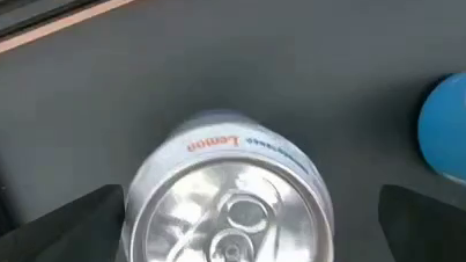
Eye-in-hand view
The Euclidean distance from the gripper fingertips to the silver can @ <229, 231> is 0.5 inches.
